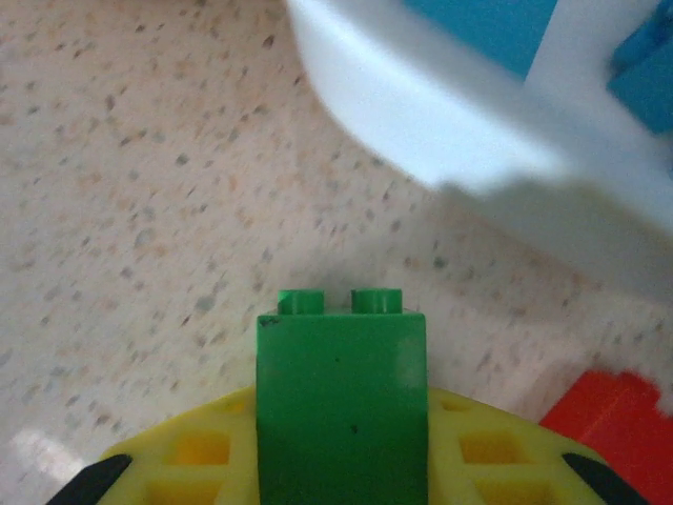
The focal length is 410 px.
| point (410, 484) distance to camera | 6.3 centimetres |
| estimated 3D distance, point (410, 484) to the green lego at (342, 390) | 1.9 centimetres |
| the green lego at (342, 390) z distance from camera | 7.5 centimetres |
